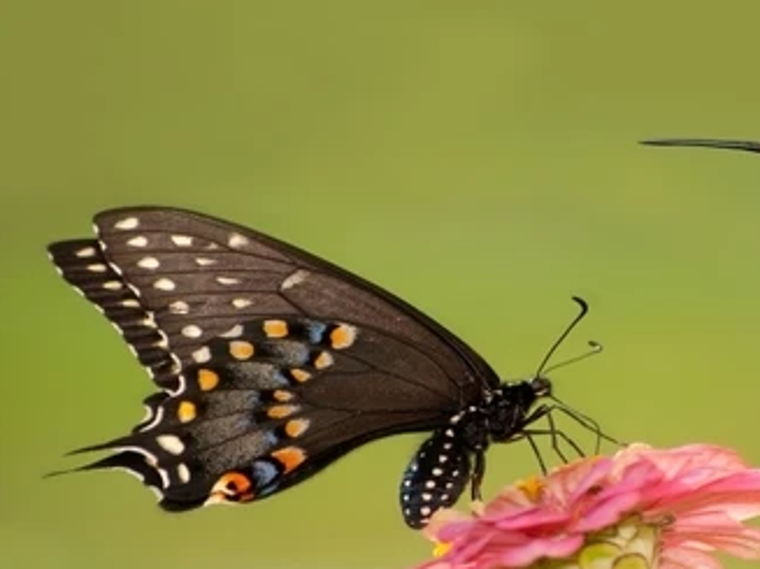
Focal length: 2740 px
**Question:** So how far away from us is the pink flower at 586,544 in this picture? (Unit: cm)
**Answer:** 33.5

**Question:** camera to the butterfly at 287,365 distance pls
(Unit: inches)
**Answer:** 15.4

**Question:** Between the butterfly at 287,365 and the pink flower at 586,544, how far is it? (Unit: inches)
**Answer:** 3.0

